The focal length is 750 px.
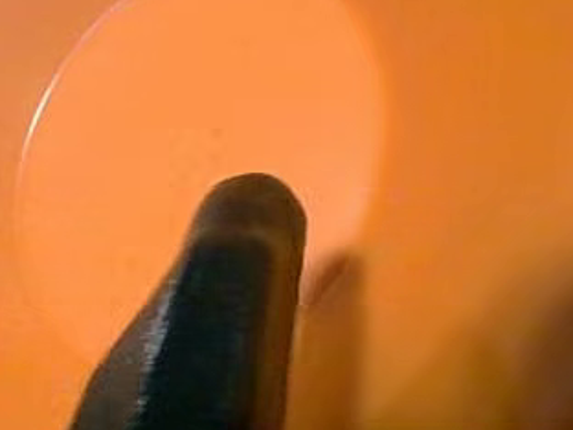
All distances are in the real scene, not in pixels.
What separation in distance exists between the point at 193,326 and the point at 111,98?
11.2 centimetres

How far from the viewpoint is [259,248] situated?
0.08m

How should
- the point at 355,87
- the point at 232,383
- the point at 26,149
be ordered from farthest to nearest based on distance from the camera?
1. the point at 26,149
2. the point at 355,87
3. the point at 232,383

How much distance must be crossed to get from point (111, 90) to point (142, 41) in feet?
0.04

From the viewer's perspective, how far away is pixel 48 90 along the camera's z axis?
17.9 centimetres

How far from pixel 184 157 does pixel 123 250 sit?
25mm

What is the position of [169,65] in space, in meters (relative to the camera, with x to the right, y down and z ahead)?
(-0.025, -0.033, 0.159)

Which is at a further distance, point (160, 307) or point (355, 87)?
point (355, 87)

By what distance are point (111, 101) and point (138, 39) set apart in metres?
0.01

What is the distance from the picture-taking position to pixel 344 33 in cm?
13.4

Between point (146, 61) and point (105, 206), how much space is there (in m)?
0.03

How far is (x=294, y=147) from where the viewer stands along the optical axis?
13.9cm

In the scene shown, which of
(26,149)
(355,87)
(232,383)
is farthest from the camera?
(26,149)

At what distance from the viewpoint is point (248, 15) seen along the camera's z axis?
0.491 ft

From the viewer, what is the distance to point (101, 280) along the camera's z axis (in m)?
0.16

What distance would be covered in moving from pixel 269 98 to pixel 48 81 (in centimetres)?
6.5

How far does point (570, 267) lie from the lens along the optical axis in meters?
0.07

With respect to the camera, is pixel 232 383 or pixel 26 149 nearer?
pixel 232 383

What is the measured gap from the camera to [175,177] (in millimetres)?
155

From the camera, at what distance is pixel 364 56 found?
13.0 cm

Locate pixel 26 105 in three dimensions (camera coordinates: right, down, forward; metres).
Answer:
(-0.063, -0.027, 0.181)

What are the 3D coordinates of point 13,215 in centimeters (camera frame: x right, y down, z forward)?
(-6.4, 0.0, 17.9)
